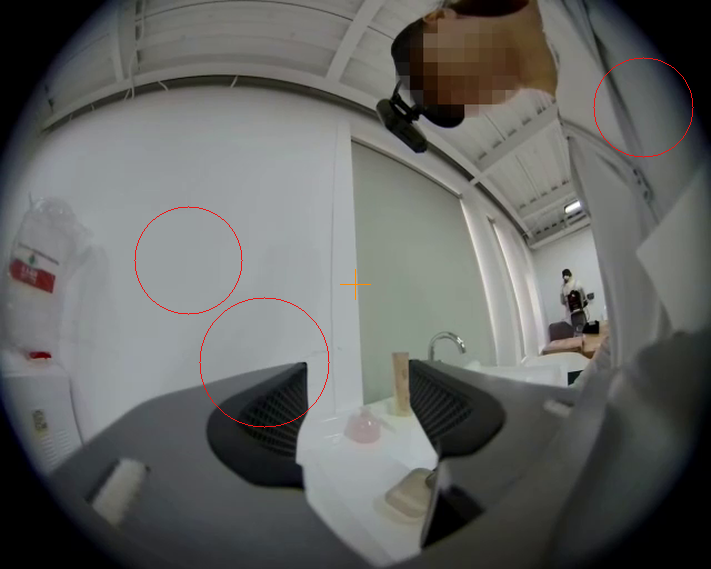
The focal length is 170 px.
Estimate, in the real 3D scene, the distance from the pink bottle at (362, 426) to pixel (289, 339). 302 mm or so.
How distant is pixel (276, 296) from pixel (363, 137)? ~1461 mm
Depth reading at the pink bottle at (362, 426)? The pink bottle at (362, 426) sits about 351 mm away.
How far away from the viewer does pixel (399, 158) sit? The depth is 1316 mm.
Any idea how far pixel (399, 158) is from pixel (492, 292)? About 1578 mm, straight-line.
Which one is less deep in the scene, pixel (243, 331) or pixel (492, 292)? It's pixel (243, 331).
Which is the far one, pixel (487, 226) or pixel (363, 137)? Pixel (487, 226) is the farther one.
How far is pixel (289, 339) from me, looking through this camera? Around 430 mm.
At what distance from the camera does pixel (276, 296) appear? 447 mm.
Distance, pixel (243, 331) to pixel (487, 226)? Estimated: 2205 mm.
